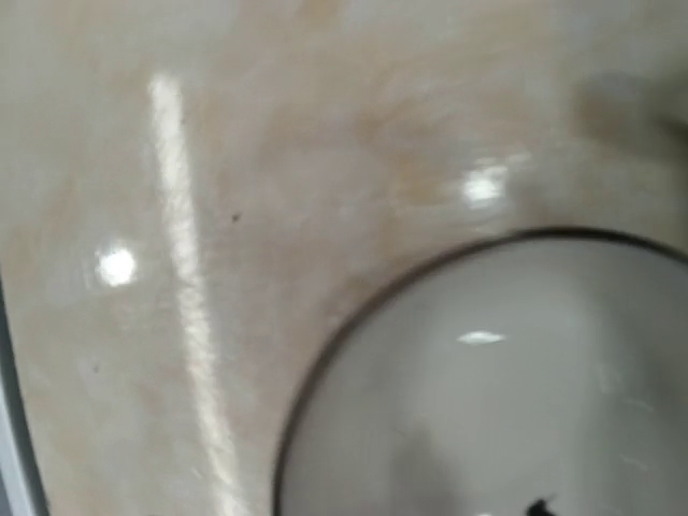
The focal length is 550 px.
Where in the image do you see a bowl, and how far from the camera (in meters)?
[506,398], 0.149 meters

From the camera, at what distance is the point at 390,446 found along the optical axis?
0.150 metres

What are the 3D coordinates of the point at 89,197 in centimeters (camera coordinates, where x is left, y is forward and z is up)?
(7.7, 15.9, 1.9)

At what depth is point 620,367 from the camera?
0.146m

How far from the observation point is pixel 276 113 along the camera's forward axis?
0.502 ft

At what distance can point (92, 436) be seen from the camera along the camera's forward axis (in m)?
0.165

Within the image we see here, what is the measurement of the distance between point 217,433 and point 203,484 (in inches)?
0.73

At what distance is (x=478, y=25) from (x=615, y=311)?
9.1 centimetres

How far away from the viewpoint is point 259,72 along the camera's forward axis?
0.152m

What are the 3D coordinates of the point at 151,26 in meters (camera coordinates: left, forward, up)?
(0.057, 0.154, 0.070)

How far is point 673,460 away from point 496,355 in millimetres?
65

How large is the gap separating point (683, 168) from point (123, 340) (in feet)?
0.583

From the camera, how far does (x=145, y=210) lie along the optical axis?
0.520ft

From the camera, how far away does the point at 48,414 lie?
166 mm

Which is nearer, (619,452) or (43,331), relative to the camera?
(619,452)

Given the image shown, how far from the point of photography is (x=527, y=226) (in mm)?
151
